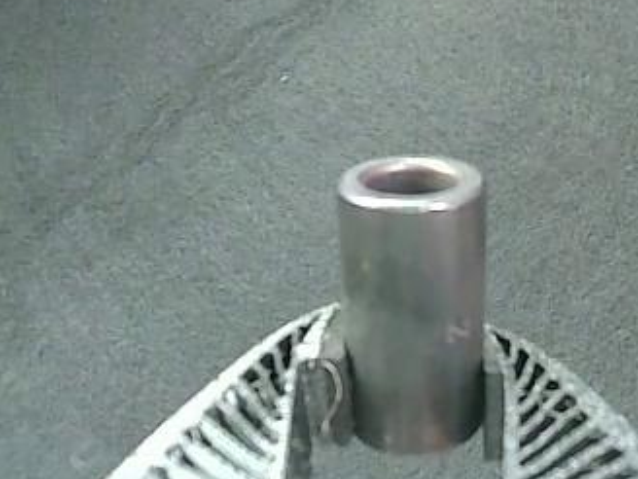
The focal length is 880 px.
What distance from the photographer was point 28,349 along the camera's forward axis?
9.89 inches

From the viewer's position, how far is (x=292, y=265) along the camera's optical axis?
251 mm

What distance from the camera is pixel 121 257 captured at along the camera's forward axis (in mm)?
260

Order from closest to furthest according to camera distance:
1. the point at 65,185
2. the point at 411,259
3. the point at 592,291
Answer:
1. the point at 411,259
2. the point at 592,291
3. the point at 65,185

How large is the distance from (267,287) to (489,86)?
0.093 meters

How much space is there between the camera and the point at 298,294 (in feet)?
0.809

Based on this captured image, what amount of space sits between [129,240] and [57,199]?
28mm

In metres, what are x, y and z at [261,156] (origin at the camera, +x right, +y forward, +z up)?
(-0.017, 0.270, 0.025)

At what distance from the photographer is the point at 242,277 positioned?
0.826 ft

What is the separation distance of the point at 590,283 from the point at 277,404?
14.6 centimetres

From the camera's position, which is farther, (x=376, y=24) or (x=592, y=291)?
(x=376, y=24)

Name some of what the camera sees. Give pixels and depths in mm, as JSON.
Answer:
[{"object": "dark grey cylindrical steel sleeve", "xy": [411, 298], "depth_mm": 115}]

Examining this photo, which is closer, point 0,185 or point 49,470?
point 49,470

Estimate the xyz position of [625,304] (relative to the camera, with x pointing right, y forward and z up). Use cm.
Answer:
(8.2, 23.2, -1.8)

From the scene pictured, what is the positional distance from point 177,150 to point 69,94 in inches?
1.72

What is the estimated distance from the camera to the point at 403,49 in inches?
11.07

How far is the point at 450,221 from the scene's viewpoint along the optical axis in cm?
11.1

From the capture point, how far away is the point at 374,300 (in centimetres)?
11.7
